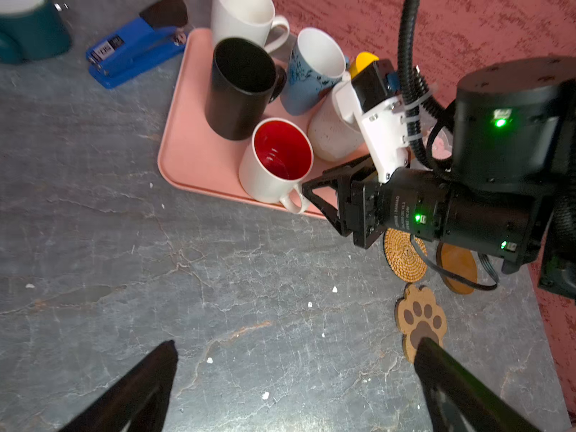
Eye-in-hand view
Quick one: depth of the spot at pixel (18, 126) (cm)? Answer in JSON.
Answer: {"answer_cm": 27.9}
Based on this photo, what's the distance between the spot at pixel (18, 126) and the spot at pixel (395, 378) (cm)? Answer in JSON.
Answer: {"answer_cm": 57.6}
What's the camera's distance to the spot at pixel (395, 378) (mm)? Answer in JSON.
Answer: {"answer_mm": 373}
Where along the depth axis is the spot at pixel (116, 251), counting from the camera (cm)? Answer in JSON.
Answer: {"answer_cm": 28.2}
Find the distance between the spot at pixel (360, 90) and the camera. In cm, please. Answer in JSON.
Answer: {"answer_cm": 20.6}
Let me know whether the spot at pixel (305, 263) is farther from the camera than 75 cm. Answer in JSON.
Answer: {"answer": false}
